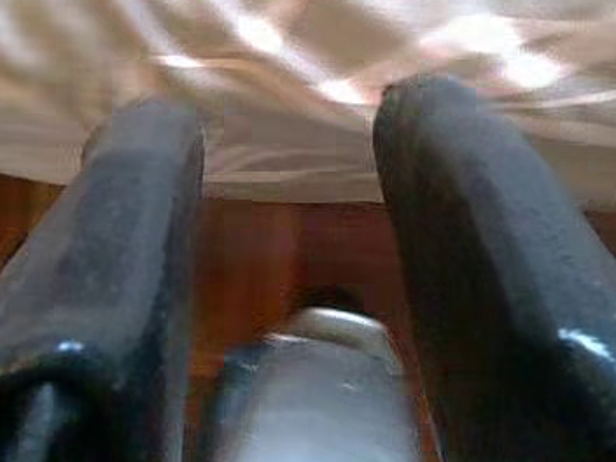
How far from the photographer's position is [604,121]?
0.33m

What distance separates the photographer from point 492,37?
30.0 centimetres

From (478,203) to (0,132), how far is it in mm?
341

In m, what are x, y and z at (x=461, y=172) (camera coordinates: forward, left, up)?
(0.072, -0.016, 0.006)

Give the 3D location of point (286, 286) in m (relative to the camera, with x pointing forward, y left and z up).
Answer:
(0.710, 0.024, -0.055)

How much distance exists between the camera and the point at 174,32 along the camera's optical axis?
0.974 feet

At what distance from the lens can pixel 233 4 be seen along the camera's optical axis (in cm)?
29.0

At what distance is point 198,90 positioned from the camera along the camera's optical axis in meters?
0.32

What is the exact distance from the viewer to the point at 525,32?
29.9 centimetres

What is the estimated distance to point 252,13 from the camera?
0.959 feet

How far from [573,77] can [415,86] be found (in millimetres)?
247

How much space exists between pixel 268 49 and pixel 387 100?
21.5cm

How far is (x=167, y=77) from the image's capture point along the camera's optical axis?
0.31m

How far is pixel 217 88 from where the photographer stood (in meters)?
0.32

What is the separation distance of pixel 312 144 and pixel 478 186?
29.0 cm

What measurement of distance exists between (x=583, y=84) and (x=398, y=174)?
0.851 feet

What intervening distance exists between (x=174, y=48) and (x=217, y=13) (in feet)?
0.09

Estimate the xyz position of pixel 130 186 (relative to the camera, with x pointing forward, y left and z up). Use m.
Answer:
(0.068, 0.018, 0.004)
